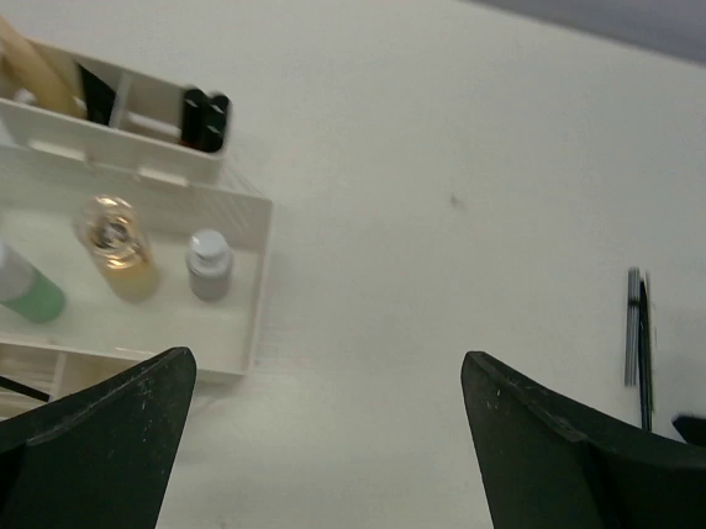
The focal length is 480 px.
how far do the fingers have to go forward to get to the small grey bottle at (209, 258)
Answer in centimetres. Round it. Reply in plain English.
To be level with the small grey bottle at (209, 258), the gripper must still advance 13 cm.
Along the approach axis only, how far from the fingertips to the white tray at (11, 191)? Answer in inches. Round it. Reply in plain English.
For the fingertips to be even with the white tray at (11, 191), the arm must advance 7 in.
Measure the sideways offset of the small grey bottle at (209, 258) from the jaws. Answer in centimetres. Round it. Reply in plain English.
The lateral shift required before the jaws line up with the small grey bottle at (209, 258) is 8 cm to the left.
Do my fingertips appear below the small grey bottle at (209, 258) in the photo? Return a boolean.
True.
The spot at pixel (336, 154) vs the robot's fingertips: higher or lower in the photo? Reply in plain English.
The spot at pixel (336, 154) is higher in the photo.
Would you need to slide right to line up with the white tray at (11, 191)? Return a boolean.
false
